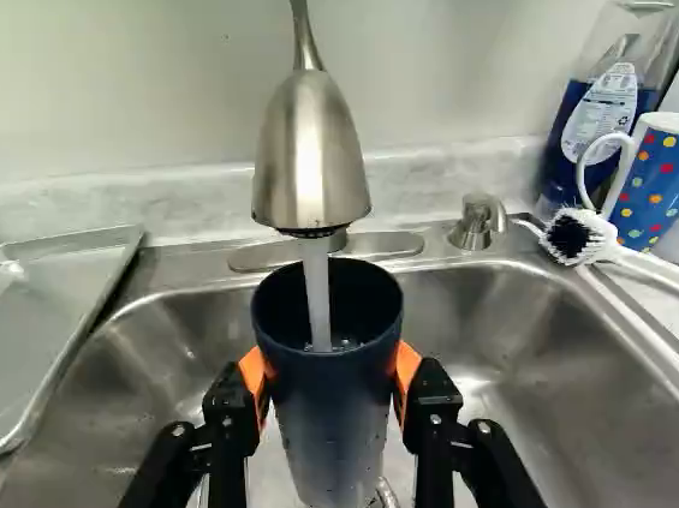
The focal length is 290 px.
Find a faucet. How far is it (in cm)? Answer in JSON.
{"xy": [470, 229], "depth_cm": 36.6}
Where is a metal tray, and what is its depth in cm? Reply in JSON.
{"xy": [11, 320], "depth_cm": 33.7}
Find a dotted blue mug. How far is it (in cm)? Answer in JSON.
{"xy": [647, 185], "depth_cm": 29.0}
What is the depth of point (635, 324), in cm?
27.2
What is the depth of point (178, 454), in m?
0.11
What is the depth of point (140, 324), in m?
0.34
